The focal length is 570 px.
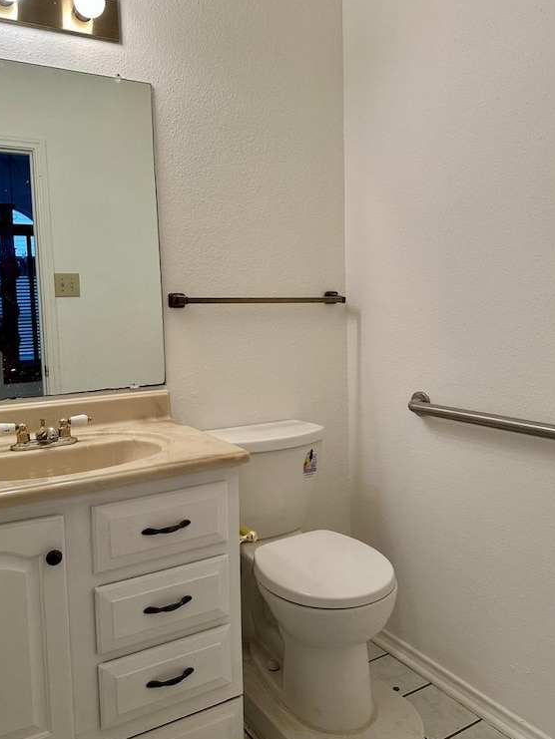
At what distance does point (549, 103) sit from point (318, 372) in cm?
106

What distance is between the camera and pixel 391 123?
1779 millimetres

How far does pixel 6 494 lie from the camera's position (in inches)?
40.3

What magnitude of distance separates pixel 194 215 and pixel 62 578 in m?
1.08

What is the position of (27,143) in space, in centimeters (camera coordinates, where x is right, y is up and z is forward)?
(-66, 60, 148)

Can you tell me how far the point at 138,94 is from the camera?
161cm

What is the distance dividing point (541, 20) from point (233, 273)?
1039mm

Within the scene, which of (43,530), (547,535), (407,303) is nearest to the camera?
(43,530)

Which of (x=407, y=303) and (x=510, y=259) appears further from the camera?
(x=407, y=303)

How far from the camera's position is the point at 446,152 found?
159cm

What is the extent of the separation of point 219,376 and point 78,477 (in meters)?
0.75

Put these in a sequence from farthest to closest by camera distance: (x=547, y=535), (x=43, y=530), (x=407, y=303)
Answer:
(x=407, y=303) > (x=547, y=535) > (x=43, y=530)

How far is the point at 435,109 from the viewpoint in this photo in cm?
161

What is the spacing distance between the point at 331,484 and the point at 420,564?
427 mm

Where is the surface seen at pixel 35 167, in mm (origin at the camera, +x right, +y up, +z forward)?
(-640, 536, 1492)

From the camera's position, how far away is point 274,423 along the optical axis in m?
1.89

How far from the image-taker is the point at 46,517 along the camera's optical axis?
3.58 feet

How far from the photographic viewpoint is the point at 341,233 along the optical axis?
203 centimetres

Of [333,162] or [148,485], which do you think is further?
[333,162]

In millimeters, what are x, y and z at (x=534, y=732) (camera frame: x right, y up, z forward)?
(636, -899, 1426)

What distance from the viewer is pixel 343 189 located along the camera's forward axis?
201 cm

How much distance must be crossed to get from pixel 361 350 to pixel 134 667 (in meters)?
1.21

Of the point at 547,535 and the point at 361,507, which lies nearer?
the point at 547,535
